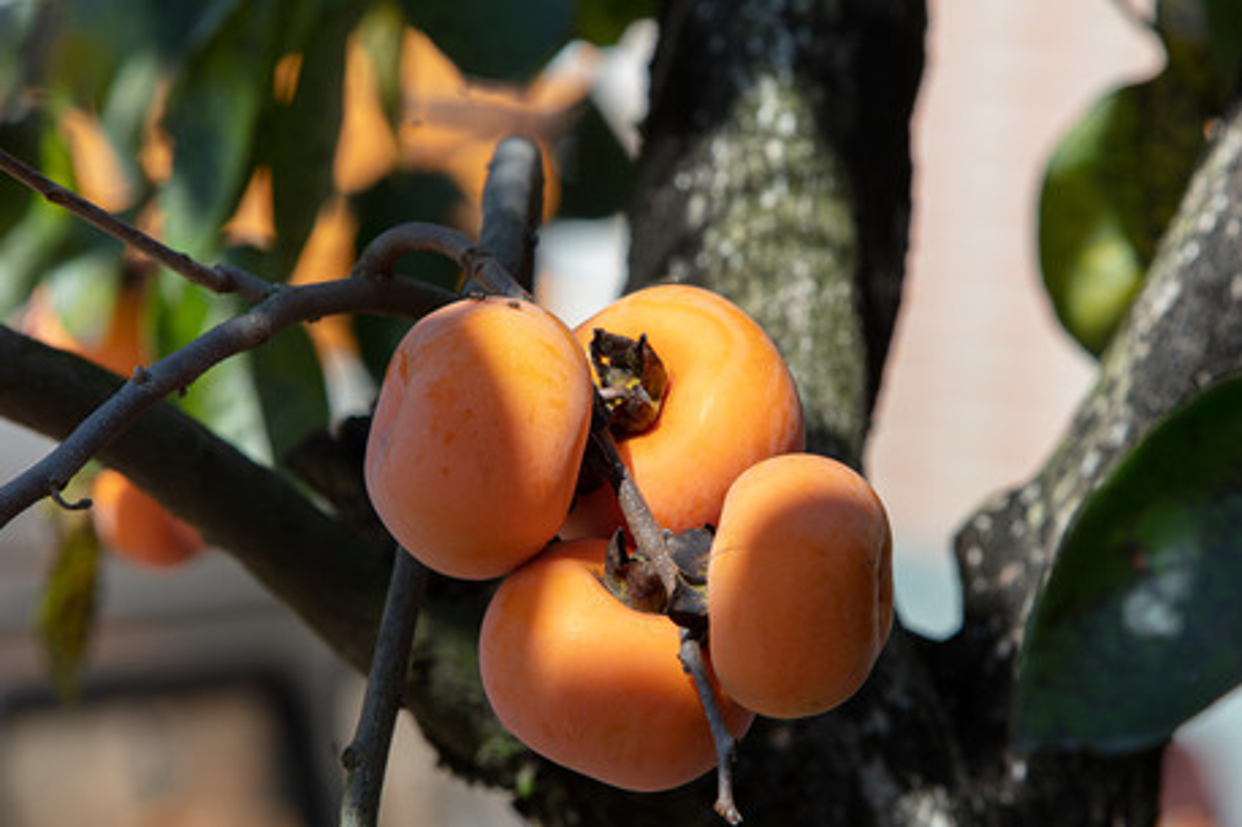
the thin twig at x=191, y=372 camera distance: 67.2 centimetres
the dried calyx at x=649, y=581 observed depth: 67.1 centimetres
the cluster of persimmon at x=578, y=546 z distance from camera: 69.5 centimetres
